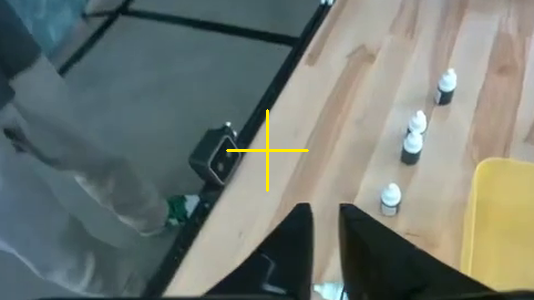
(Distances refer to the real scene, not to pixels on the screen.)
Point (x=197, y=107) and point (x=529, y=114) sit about 5 feet from each other.
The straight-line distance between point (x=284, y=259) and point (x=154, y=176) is 5 feet.
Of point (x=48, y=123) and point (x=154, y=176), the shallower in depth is point (x=48, y=123).
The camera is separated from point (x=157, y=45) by 7 feet.
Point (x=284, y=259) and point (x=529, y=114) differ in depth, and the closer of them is point (x=284, y=259).
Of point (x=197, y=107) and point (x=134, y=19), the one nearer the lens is point (x=197, y=107).
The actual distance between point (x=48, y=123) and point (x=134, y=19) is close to 5 feet.
